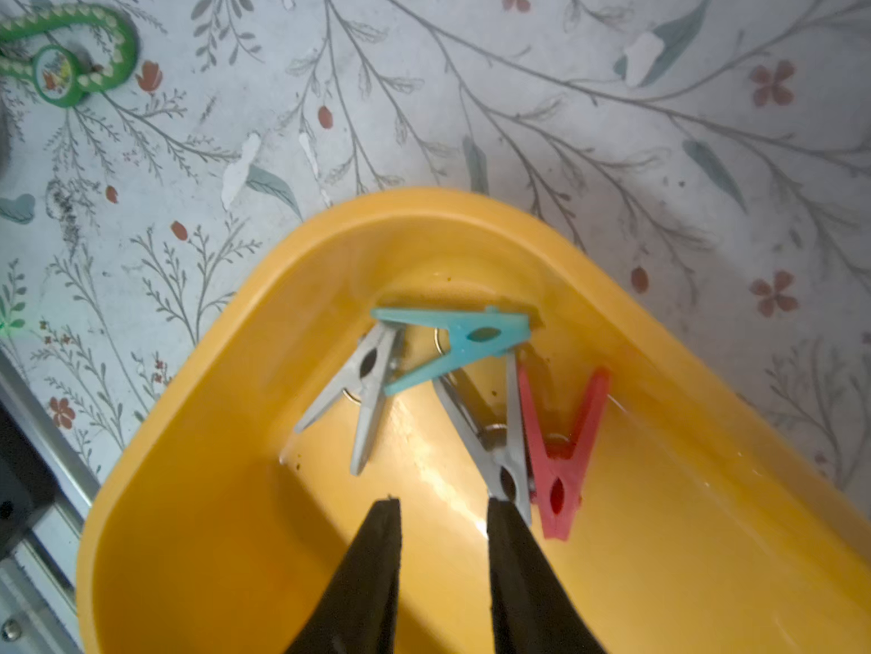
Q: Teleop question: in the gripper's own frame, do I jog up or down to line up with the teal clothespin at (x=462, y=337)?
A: Up
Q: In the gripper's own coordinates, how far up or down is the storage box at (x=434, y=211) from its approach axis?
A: 7.0 centimetres up
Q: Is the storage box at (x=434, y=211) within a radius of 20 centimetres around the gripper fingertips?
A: Yes
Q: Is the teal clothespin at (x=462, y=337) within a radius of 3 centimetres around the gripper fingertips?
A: No
